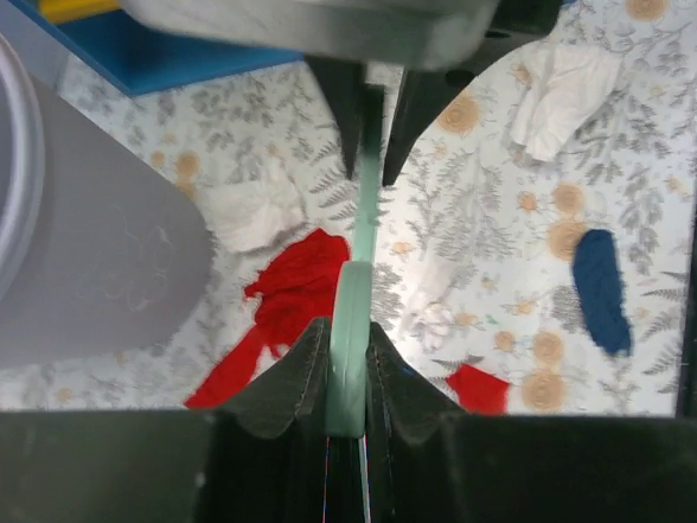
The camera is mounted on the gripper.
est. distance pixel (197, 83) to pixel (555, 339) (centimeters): 48
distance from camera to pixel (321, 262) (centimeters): 46
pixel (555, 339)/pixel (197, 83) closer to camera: pixel (555, 339)
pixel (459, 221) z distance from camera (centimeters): 47
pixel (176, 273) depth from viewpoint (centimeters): 43
